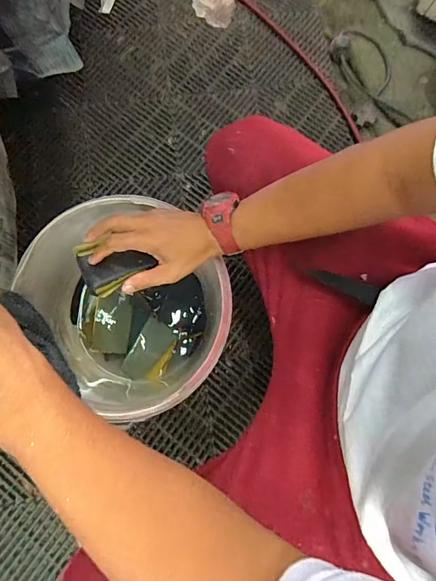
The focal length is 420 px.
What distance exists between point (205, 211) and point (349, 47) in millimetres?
719

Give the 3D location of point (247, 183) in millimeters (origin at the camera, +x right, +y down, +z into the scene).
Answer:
(39, -144, 542)

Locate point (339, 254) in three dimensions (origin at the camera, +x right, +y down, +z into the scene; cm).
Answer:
(15.2, -4.8, 53.5)

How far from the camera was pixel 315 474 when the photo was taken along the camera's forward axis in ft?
1.61

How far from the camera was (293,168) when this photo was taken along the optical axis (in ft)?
1.80

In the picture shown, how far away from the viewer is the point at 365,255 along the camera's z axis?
21.00 inches

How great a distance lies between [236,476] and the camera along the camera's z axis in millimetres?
496

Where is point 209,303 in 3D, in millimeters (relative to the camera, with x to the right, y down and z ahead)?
(-18, 21, 807)

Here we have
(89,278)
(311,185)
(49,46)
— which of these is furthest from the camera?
(49,46)

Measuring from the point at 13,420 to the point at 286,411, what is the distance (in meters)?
0.31

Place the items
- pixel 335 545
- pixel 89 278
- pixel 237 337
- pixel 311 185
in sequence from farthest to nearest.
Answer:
1. pixel 237 337
2. pixel 89 278
3. pixel 335 545
4. pixel 311 185

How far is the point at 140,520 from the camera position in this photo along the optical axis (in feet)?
0.96

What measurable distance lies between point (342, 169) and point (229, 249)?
185 mm

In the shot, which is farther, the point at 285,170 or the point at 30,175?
the point at 30,175

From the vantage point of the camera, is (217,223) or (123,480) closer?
(123,480)

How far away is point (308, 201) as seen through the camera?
17.46 inches

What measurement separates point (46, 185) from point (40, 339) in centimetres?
47.8

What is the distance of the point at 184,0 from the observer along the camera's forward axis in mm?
949

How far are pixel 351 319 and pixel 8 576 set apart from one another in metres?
0.78

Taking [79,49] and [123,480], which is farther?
[79,49]

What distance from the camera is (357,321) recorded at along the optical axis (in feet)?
1.70

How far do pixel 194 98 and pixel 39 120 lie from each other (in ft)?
1.19

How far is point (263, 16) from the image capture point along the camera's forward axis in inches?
37.09
